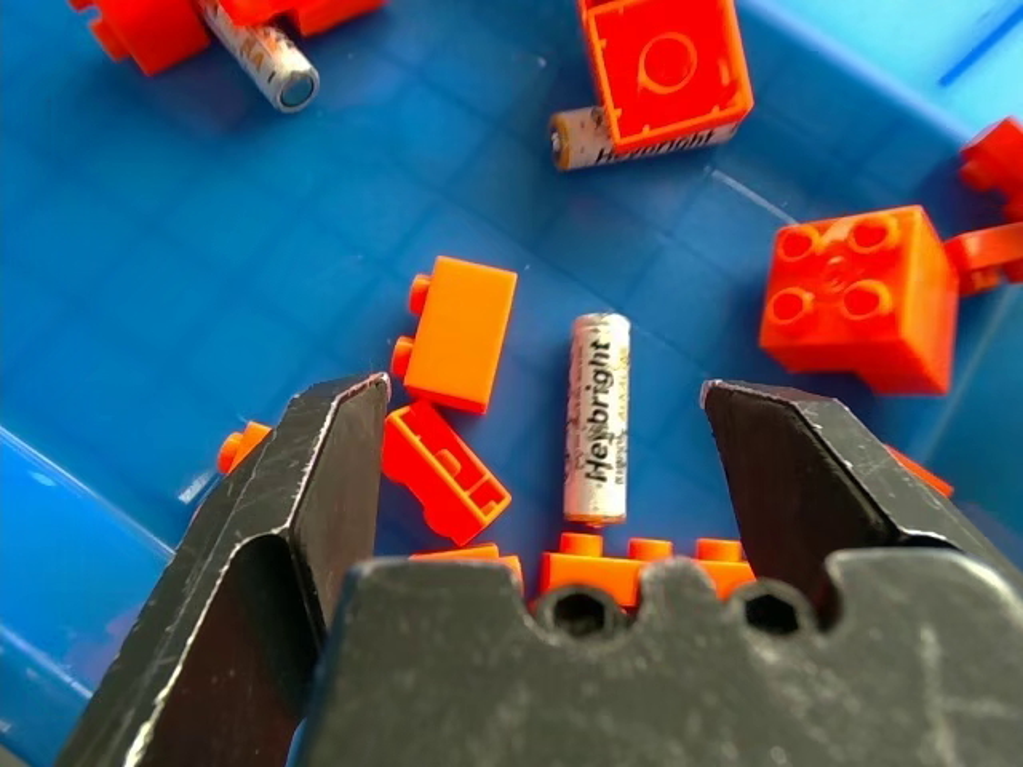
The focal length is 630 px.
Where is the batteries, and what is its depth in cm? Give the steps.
Position in the image: (600, 417)
Endpoints: (594, 525), (601, 314)
Span in the image = sqrt((601 - 594)^2 + (525 - 314)^2) = 211 px
Real span ≈ 5.2 cm
Distance from the camera = focal length * real span / span in the image = 630 * 5.2 / 211 = 15.5 cm
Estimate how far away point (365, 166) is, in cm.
18.0
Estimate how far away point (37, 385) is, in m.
0.158
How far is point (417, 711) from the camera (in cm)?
4.7
